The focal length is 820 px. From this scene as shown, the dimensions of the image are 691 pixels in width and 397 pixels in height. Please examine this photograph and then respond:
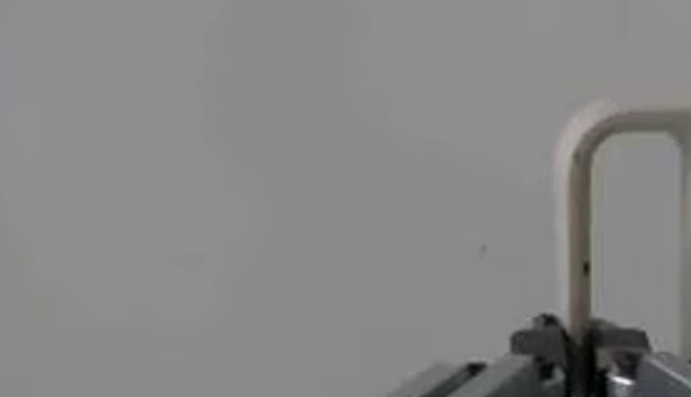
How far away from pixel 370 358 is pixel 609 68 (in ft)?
0.801

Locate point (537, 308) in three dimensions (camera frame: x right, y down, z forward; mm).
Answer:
(123, 71, 518)

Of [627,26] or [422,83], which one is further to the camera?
[422,83]

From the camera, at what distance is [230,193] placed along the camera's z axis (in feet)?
1.780

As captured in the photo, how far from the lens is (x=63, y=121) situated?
1.816 ft

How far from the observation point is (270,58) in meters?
0.514

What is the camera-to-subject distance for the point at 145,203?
557 mm

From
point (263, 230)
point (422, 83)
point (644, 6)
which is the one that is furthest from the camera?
point (263, 230)

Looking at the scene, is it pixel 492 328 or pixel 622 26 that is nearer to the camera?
pixel 622 26

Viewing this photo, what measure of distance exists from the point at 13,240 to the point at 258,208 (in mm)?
161

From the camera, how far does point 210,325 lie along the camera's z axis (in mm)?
571

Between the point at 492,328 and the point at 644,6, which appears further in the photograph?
the point at 492,328

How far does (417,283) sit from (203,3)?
0.706ft

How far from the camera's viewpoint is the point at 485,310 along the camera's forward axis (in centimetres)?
52.9

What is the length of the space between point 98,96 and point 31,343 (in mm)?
176

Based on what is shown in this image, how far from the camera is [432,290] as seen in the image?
533 mm

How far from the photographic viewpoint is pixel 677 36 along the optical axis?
455 mm

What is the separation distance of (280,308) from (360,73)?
16.3cm

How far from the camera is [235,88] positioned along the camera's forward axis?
52.3cm

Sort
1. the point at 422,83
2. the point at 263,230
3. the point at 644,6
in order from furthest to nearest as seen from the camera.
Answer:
the point at 263,230 → the point at 422,83 → the point at 644,6

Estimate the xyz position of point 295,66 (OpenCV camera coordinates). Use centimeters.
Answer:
(-2.8, -8.0, 51.2)

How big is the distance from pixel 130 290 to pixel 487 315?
23.1cm

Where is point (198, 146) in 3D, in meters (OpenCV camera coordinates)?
(-0.087, -0.033, 0.538)
